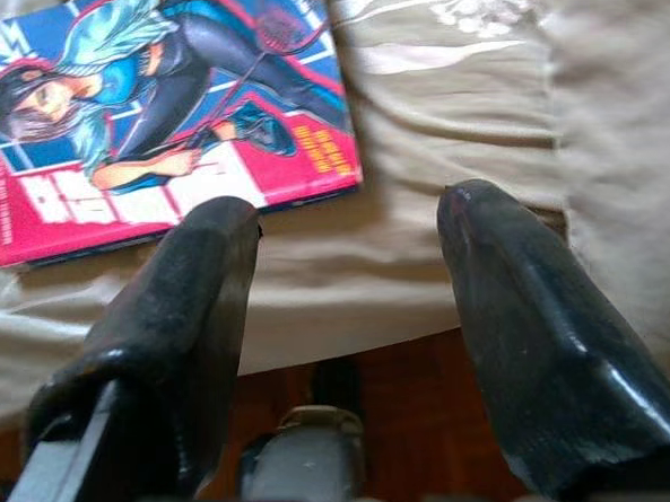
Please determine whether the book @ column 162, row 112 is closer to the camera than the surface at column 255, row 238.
Nope
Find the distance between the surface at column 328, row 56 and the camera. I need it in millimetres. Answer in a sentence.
From the lens, the surface at column 328, row 56 is about 235 millimetres away.
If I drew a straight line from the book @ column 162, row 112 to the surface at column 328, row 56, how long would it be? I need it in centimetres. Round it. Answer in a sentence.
The 3D distance between the book @ column 162, row 112 and the surface at column 328, row 56 comes to 10 centimetres.
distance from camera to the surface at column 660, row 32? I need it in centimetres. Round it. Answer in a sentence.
Looking through the camera, the surface at column 660, row 32 is about 17 centimetres away.
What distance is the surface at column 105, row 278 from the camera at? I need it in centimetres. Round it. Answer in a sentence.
The range from the camera to the surface at column 105, row 278 is 25 centimetres.
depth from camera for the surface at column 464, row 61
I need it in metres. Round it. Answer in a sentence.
The distance from the camera to the surface at column 464, row 61 is 0.24 metres.
